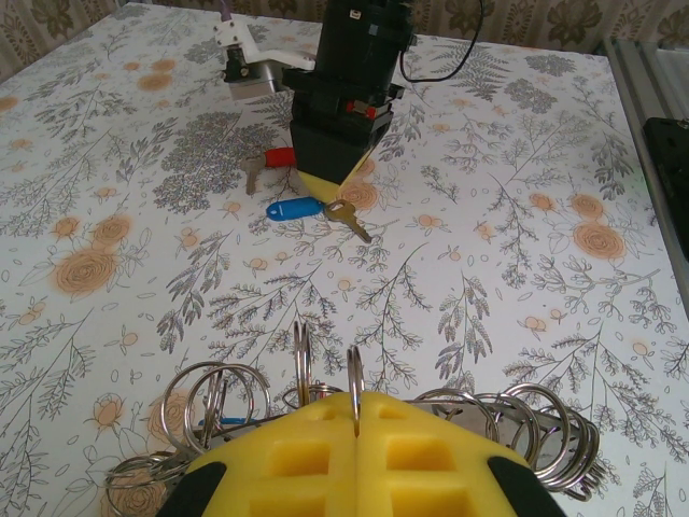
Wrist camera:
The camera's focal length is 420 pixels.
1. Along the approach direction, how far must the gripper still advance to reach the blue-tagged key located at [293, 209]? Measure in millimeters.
Approx. 260 millimeters.
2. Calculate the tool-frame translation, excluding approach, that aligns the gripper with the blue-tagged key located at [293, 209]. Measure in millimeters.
Left 48 millimeters; down 43 millimeters.
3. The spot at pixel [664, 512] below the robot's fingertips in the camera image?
Yes.
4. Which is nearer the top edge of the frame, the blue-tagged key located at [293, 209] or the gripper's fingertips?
The blue-tagged key located at [293, 209].
